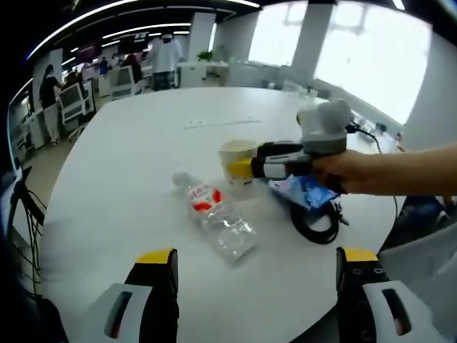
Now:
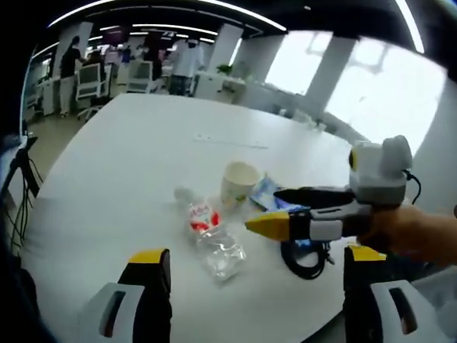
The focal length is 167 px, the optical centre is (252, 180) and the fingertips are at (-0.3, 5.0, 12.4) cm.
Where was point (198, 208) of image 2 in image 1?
[197, 189]
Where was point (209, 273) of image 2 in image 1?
[220, 254]
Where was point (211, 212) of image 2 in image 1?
[212, 190]
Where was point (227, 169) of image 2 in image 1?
[223, 148]
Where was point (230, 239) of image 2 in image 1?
[235, 214]
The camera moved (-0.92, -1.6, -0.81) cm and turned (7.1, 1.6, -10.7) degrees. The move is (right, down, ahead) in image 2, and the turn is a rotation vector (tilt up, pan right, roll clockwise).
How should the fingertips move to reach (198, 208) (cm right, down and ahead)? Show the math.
In image 1: (197, 189)
Lens distortion: too large to triangulate
Depth by eye ≈ 23.8 cm
Right of the camera ≈ -8.2 cm
Down from the camera ≈ 4.2 cm
From the fingertips = (right, down, depth) − fingertips = (-8.2, 4.2, 23.8) − (-0.3, 5.0, 12.4) = (-7.9, -0.8, 11.4) cm
Would closing now pinch that exact spot? no
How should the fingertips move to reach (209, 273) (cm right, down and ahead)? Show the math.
In image 1: (220, 254)
Lens distortion: too large to triangulate
Depth by eye ≈ 21.6 cm
Right of the camera ≈ -6.5 cm
Down from the camera ≈ 14.0 cm
From the fingertips = (right, down, depth) − fingertips = (-6.5, 14.0, 21.6) − (-0.3, 5.0, 12.4) = (-6.2, 9.0, 9.2) cm
Would closing now pinch that exact spot? no
